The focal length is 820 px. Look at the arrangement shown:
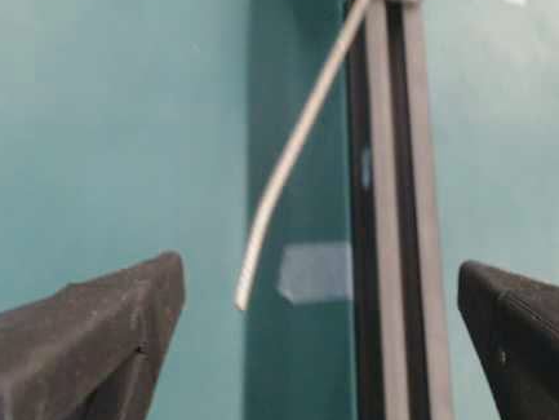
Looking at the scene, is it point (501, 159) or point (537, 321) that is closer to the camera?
point (537, 321)

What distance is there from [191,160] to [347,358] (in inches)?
3.05

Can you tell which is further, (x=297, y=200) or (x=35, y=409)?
(x=297, y=200)

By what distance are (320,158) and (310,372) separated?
72mm

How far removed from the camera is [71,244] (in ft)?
0.773

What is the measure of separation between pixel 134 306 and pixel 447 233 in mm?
161

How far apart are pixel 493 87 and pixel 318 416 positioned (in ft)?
0.470

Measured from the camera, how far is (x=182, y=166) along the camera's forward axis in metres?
0.256

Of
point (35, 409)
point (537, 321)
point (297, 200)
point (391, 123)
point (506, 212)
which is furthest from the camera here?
point (506, 212)

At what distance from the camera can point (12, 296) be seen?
8.87 inches

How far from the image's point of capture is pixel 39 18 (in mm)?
261

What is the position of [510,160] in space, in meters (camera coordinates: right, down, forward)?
(0.083, -0.018, 0.293)

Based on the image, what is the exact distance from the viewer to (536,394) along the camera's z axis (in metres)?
0.134

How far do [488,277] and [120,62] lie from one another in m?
0.153

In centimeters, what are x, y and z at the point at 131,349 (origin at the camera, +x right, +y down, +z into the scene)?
(-2.4, 2.3, 13.3)

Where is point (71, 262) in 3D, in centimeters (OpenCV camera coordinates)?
(-5.9, 1.5, 23.3)

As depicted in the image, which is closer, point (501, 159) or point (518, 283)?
point (518, 283)

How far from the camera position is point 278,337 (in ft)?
0.793

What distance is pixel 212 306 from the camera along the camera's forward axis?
0.787 ft

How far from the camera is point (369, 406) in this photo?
0.707ft

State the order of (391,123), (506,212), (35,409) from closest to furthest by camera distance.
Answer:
1. (35,409)
2. (391,123)
3. (506,212)

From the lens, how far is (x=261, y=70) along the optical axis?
0.278 meters

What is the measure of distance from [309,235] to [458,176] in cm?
6.2
